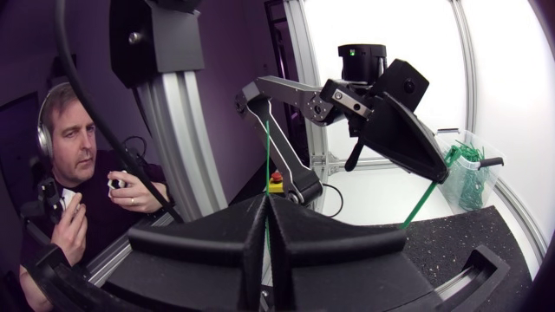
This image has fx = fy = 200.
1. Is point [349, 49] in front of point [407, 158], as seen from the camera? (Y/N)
N.
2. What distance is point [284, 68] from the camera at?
Approximately 287.3 centimeters.
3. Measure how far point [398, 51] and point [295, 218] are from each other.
Approximately 81.3 centimeters.
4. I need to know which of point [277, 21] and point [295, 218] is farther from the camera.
Point [277, 21].
